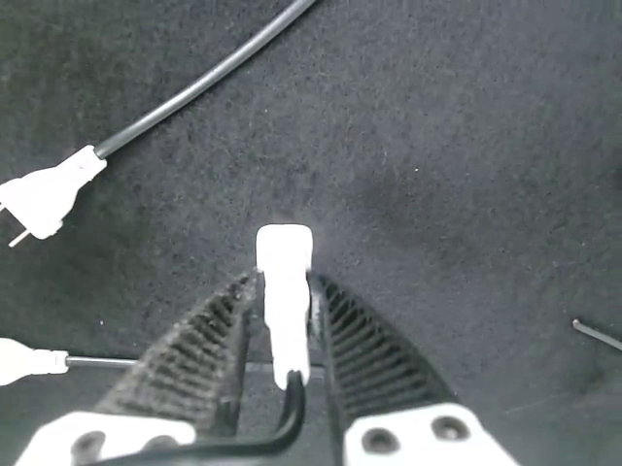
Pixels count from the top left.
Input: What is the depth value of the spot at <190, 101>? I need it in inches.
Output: 6.4 in
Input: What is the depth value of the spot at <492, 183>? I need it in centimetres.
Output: 17.4 cm
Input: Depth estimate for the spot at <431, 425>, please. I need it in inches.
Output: 3.1 in
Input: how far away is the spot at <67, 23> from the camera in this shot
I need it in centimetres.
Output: 15.4 cm
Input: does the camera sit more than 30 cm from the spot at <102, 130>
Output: no
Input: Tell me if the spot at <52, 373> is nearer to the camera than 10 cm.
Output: no
